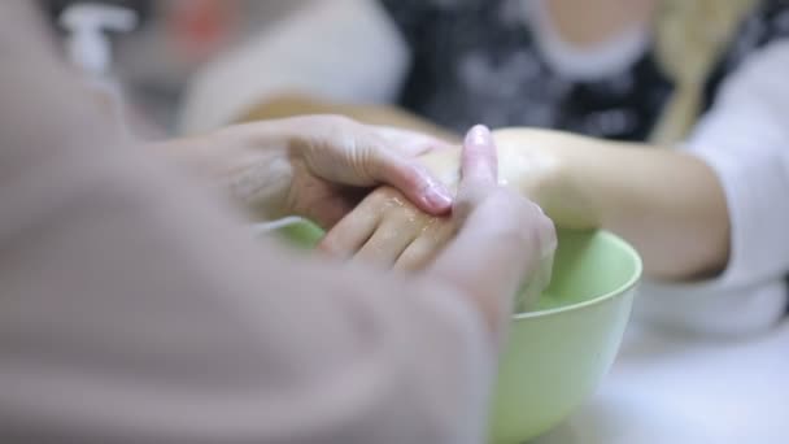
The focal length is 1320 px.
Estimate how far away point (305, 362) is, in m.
0.479
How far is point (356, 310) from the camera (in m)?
0.495
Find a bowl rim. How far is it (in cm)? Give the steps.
Pixel: (537, 313)
Opposite edges: (253, 227), (635, 286)
Span in pixels = √((635 − 253)² + (286 − 227)²) = 387 px
Real span ≈ 19.5 cm
Depth = focal length × real span ÷ span in pixels = 1320 × 19.5 ÷ 387 = 66.5 cm
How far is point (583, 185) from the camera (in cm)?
78.5
